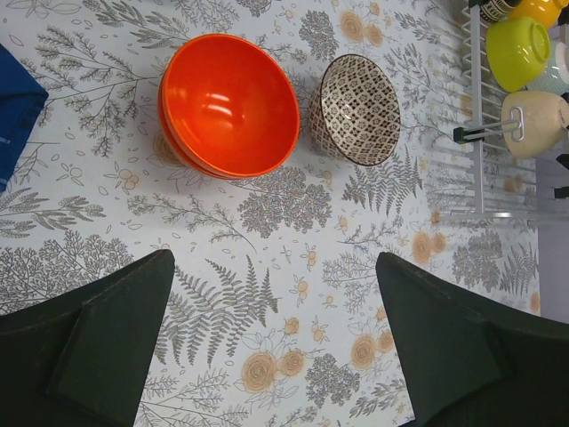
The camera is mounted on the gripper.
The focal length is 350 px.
| depth of point (x=440, y=394) (centimeters) | 9 |
| depth at point (x=64, y=222) (centimeters) | 27 |
| point (x=328, y=337) z distance from camera (centimeters) | 40 |
